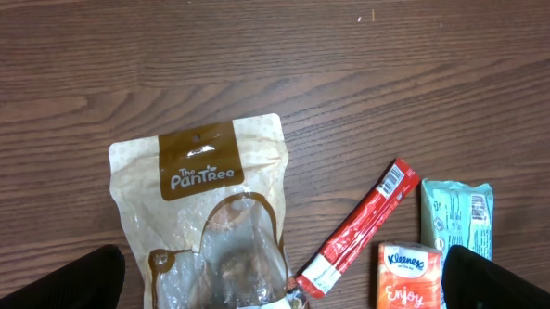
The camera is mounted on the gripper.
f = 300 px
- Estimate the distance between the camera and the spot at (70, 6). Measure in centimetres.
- 28.0 cm
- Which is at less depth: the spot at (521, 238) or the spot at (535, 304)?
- the spot at (535, 304)
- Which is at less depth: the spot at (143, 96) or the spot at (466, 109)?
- the spot at (143, 96)
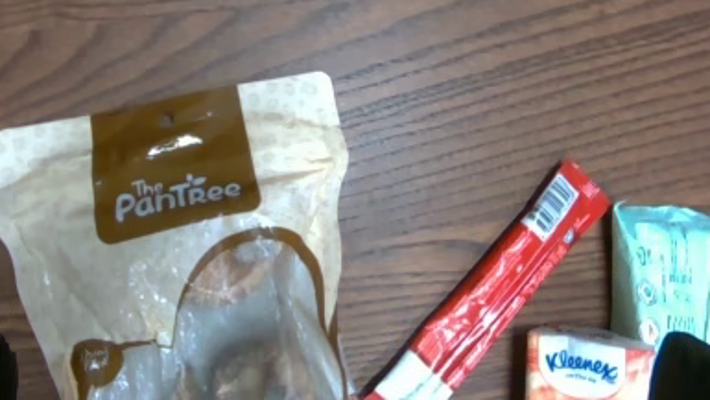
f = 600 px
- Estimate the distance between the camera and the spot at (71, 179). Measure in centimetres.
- 25.6 cm
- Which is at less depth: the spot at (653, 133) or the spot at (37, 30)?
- the spot at (37, 30)
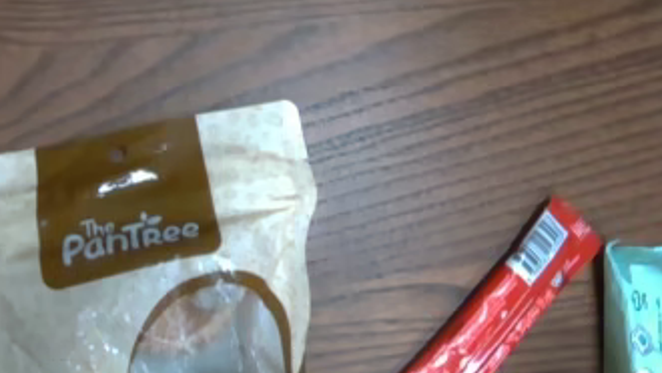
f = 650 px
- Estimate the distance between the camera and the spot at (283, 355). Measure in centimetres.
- 27.4 cm
